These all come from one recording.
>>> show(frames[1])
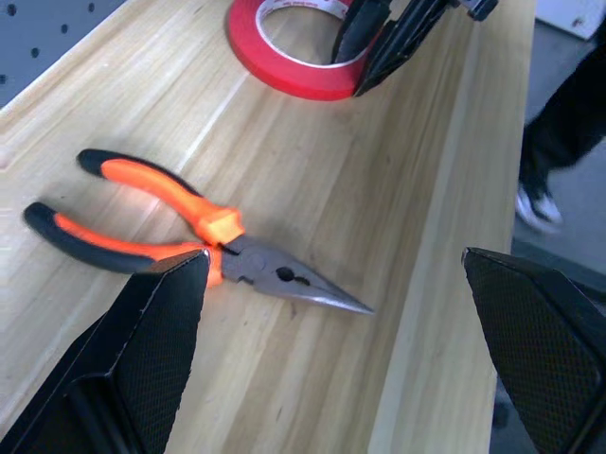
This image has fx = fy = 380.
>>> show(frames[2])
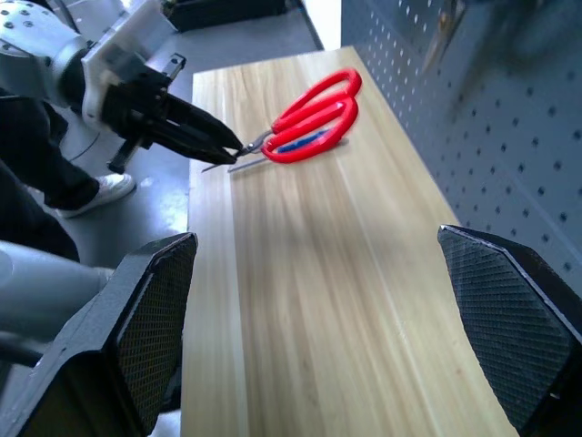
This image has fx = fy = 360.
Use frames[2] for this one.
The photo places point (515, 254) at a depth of 7.4 centimeters.
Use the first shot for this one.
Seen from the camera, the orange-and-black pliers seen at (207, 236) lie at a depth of 17.2 centimeters.
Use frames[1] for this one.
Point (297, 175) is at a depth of 21.0 centimeters.
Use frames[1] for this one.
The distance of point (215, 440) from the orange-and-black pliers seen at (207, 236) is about 8.5 centimeters.
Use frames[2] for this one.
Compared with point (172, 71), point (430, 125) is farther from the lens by 8.6 centimeters.
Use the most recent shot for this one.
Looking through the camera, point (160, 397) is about 7.5 centimeters away.
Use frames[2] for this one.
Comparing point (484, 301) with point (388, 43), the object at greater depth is point (388, 43).
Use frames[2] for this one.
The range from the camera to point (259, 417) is 26.3 centimeters.
